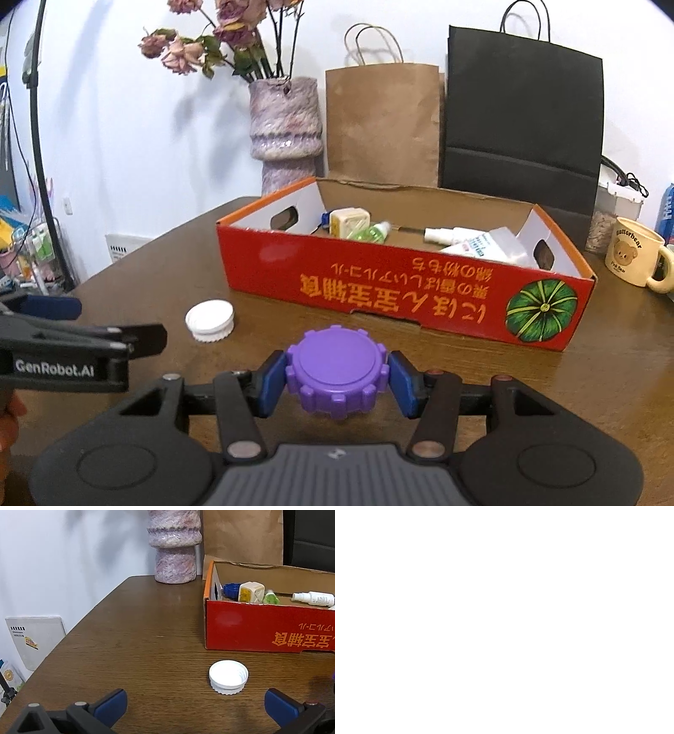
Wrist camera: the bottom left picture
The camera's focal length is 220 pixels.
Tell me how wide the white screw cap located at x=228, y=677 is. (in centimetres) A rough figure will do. 4
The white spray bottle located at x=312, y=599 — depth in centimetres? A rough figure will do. 40
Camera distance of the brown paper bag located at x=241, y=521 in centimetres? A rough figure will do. 47
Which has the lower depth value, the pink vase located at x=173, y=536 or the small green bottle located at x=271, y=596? small green bottle
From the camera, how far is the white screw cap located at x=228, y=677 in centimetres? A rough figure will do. 22
